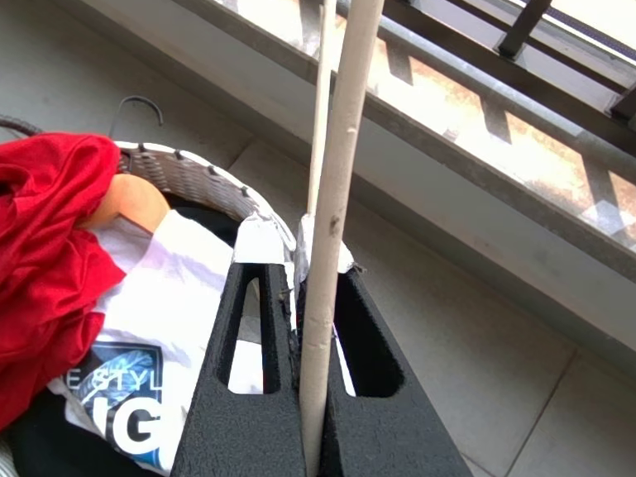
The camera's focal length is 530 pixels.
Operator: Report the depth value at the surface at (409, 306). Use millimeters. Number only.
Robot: 842
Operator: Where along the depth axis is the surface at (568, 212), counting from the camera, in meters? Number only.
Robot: 0.611
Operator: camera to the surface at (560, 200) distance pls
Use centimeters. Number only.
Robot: 61.4
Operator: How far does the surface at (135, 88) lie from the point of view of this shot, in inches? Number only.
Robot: 36.1
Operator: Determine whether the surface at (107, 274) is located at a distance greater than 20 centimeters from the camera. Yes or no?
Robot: yes
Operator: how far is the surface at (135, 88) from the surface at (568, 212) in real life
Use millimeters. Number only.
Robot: 700
